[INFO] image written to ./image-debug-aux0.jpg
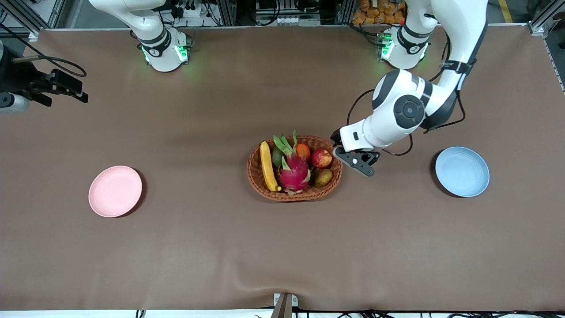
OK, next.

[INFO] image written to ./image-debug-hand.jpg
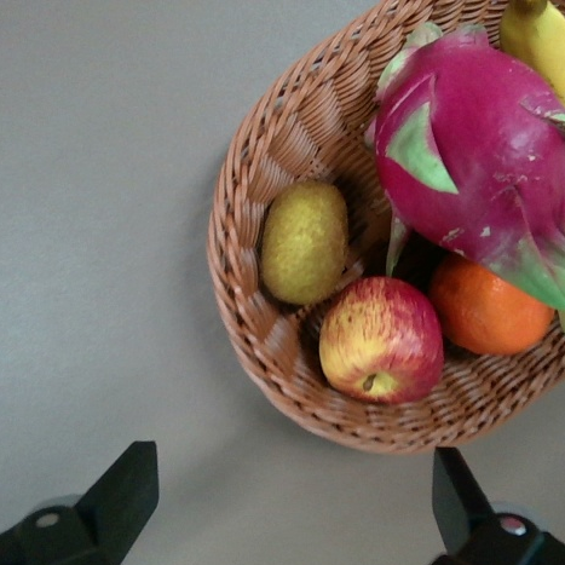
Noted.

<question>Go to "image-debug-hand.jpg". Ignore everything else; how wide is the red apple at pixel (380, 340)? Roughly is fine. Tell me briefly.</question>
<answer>3 inches wide.</answer>
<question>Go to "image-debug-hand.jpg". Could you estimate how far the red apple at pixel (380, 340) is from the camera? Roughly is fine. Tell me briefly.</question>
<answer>Somewhere near 10 inches.</answer>
